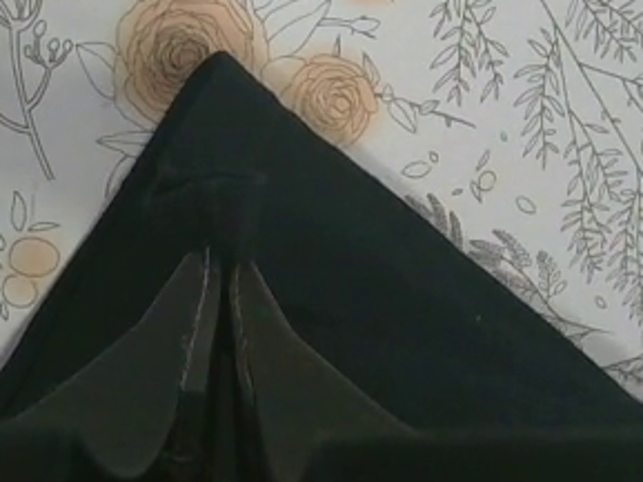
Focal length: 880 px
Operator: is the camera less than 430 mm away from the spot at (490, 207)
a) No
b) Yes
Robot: b) Yes
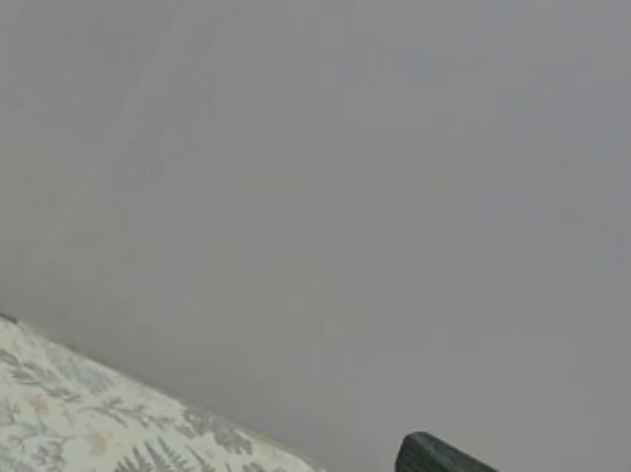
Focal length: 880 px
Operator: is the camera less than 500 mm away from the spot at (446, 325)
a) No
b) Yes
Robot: a) No
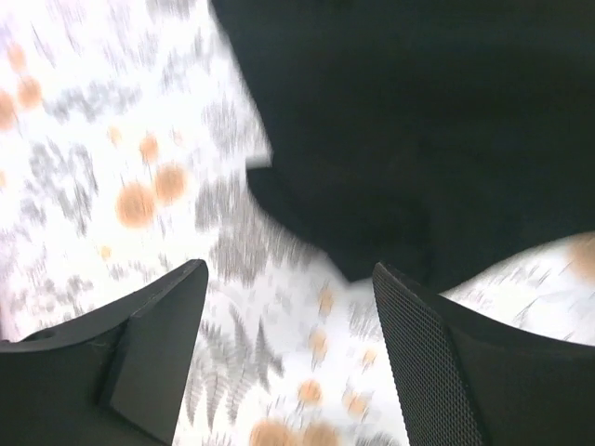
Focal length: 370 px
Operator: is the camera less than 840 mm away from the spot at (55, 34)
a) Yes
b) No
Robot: a) Yes
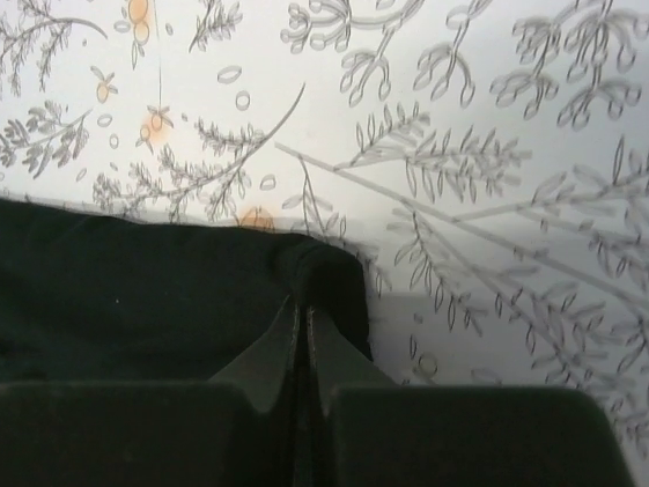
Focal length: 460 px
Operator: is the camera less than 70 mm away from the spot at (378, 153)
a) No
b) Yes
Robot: a) No
